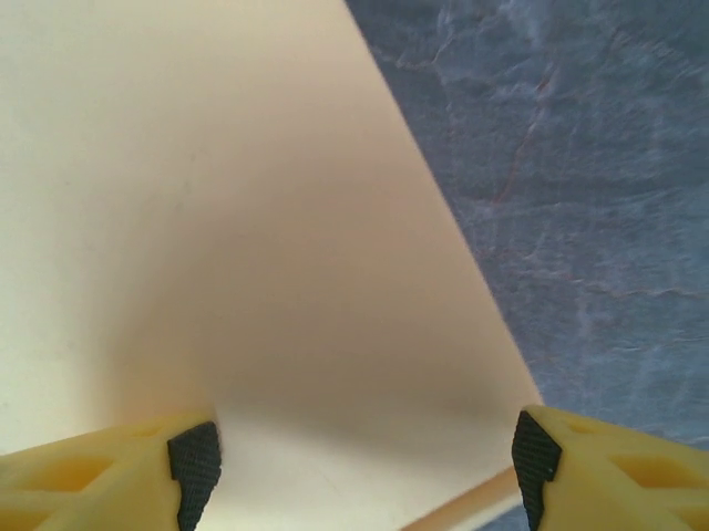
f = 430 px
Is the paper box near (222,221) nearer the camera than the point at (49,462) is?
no
Please determine how far apart the paper box near (222,221) and the point at (615,216) are. Roughly is fine. Answer in a sentence.
Measured point to point, the paper box near (222,221) and the point at (615,216) are 5 inches apart.
Of the point at (605,383) and the point at (22,245), is the latter farther from the camera?
no
How far away from the viewer does the point at (615,216) sit? Roughly is fine. Answer in a sentence.
The estimated depth of the point at (615,216) from the camera is 5 inches.
